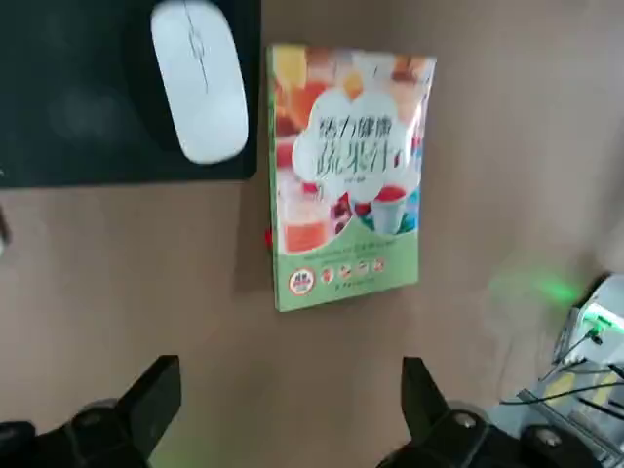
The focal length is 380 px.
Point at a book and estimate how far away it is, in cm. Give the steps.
Location: (347, 109)
Endpoints: (351, 50), (351, 295)
Apparent size = 295 - 50 = 245 px
Real size ≈ 24.0 cm
Depth = focal length * real size / apparent size = 380 * 24.0 / 245 = 37.2 cm
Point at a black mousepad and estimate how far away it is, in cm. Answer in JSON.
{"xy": [85, 116], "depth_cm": 26.4}
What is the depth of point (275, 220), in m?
0.348
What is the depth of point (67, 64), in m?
0.249
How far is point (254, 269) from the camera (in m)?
0.383
